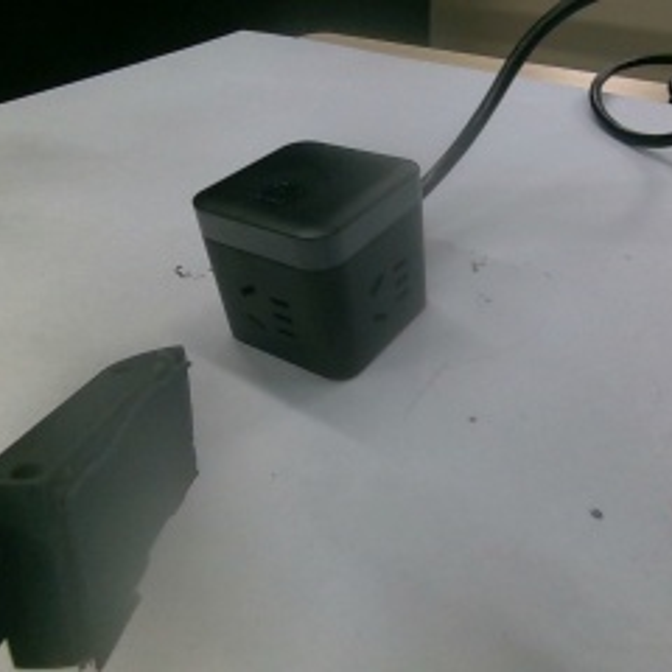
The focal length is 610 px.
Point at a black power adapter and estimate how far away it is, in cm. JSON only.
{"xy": [312, 217], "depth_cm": 18.2}
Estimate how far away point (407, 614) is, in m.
0.144
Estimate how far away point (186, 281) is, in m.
0.266
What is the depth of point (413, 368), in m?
0.212
